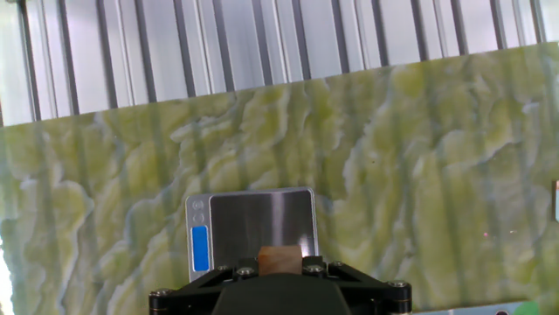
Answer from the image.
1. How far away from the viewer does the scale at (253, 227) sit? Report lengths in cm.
approx. 37.6 cm
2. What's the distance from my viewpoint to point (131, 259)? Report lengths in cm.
approx. 39.2 cm
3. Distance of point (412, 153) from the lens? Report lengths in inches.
approx. 15.4 in
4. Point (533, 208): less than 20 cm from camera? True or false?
false
